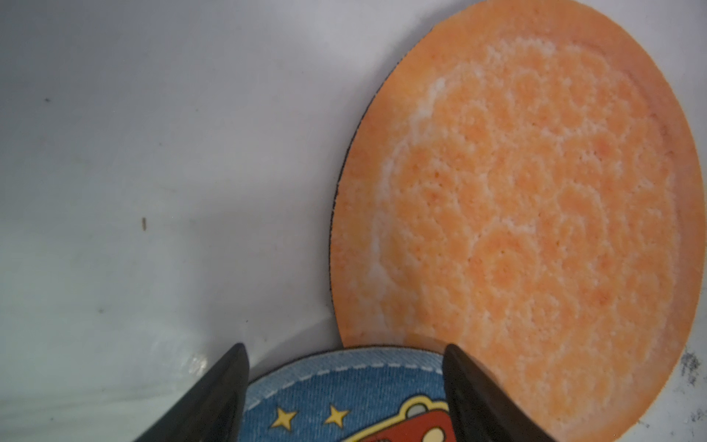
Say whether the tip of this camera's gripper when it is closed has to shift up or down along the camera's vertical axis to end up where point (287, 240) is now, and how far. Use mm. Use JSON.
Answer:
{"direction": "up", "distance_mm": 43}

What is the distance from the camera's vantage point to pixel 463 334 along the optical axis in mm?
106

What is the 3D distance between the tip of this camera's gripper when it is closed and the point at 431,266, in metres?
0.05

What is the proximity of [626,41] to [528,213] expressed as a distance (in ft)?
0.29

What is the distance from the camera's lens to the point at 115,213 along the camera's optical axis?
0.262 ft

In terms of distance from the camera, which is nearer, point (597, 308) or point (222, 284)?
point (222, 284)

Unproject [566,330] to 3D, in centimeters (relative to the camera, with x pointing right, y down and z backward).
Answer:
(10.4, 5.1, -11.9)

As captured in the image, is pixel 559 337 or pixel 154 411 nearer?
pixel 154 411

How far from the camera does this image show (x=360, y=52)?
0.09 meters

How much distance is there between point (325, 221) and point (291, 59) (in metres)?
0.06

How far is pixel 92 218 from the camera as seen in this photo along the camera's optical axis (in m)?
0.08

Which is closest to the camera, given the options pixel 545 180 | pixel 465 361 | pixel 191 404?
pixel 191 404

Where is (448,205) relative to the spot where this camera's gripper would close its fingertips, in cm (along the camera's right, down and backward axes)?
(3.9, -5.5, -0.4)

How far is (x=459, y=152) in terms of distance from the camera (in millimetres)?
100

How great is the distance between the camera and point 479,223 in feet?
0.34

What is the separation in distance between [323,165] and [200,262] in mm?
54

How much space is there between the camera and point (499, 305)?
109 millimetres

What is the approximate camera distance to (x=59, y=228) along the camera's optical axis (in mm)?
77

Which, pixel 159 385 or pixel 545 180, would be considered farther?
pixel 545 180

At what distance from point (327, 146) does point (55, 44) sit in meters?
0.09

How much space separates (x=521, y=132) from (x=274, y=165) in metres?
0.10

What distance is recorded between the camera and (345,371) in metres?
0.09

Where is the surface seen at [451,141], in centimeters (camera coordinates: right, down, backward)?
(4.0, -2.8, -9.8)

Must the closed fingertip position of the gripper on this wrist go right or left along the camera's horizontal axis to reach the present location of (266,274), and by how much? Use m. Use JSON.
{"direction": "left", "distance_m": 0.031}

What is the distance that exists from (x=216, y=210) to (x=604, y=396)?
0.671ft

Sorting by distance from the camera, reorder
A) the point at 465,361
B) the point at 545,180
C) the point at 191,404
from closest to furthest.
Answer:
the point at 191,404 < the point at 465,361 < the point at 545,180

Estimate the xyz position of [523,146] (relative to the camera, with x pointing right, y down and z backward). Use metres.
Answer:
(0.074, -0.029, -0.106)
